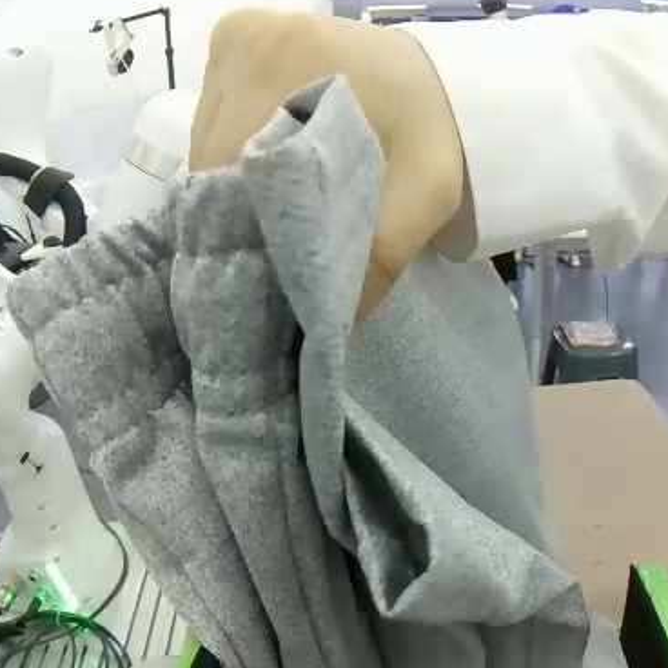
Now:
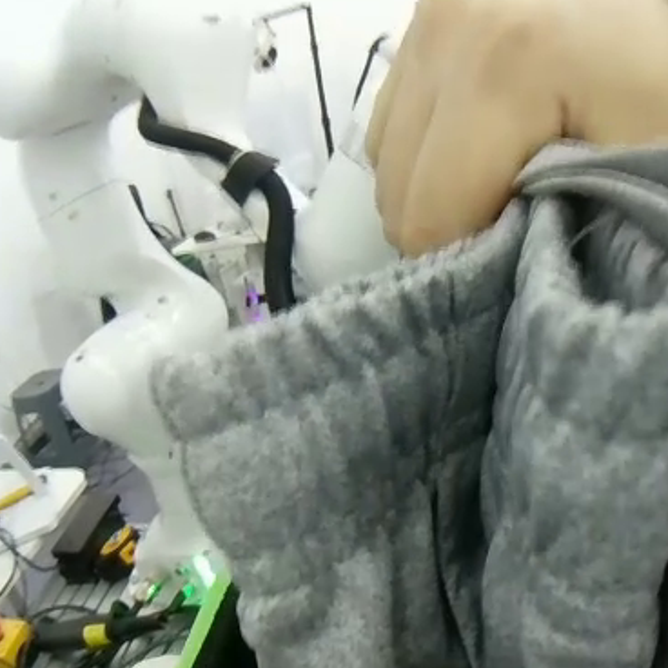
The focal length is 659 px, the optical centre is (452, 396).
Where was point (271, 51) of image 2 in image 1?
[127, 54]
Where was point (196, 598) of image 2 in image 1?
[52, 603]
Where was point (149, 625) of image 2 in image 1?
[9, 631]
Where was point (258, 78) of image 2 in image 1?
[112, 83]
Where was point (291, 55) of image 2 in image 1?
[146, 59]
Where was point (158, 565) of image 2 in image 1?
[13, 572]
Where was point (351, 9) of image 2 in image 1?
[210, 11]
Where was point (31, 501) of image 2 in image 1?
out of view
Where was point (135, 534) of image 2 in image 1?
out of view
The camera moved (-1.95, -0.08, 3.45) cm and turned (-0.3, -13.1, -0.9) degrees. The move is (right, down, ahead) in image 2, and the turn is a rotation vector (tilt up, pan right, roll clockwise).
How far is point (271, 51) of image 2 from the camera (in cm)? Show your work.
Same point in image 1: (127, 54)
Lens distortion: too large to triangulate
Depth by eye ~ 229.6 cm
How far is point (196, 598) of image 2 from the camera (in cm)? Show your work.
Same point in image 1: (52, 603)
Lens distortion: too large to triangulate
Depth by eye ~ 76.7 cm
